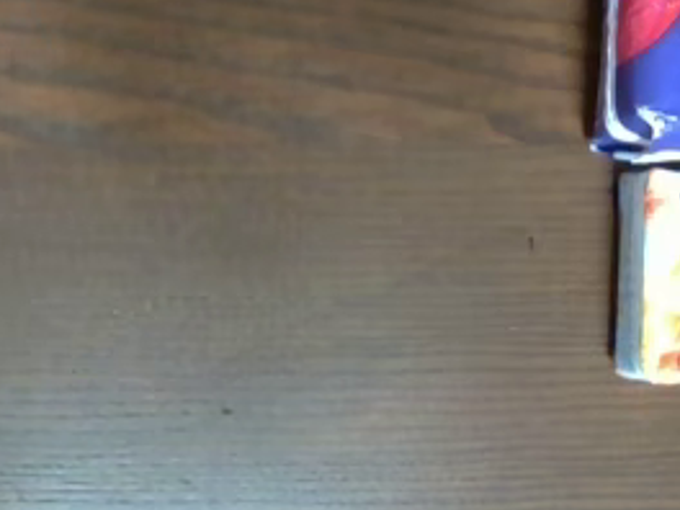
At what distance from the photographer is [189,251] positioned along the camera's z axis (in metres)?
0.291

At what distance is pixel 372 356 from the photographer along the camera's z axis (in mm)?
301

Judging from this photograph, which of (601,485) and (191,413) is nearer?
(191,413)

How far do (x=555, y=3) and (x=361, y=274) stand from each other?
127 mm

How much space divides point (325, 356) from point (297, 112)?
87mm

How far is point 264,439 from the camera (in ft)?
0.968

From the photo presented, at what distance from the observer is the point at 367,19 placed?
0.988 ft

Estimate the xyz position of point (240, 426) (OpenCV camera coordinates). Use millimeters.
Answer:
(-34, 59, 294)

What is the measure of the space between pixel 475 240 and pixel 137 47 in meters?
0.139

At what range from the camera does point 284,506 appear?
296 millimetres

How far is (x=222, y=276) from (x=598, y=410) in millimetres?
147

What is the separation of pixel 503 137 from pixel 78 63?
15.5cm

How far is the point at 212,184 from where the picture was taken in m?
0.292

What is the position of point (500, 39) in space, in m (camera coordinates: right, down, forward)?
(0.060, -0.081, 0.309)

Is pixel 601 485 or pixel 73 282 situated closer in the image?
pixel 73 282

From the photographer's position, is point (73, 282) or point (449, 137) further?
point (449, 137)

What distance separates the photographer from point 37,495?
283 millimetres

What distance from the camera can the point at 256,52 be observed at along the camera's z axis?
11.60 inches

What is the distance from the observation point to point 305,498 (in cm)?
29.8

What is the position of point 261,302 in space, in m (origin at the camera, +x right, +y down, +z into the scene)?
(-0.028, 0.016, 0.295)

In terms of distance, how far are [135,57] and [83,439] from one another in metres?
0.131
